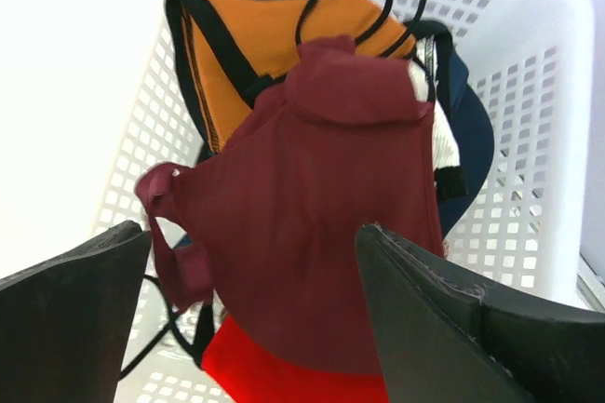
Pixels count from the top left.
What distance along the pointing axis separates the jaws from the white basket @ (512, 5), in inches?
7.0 in
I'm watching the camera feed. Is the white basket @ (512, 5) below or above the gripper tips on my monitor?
above
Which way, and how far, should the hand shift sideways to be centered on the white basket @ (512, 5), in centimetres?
17.2 cm to the right
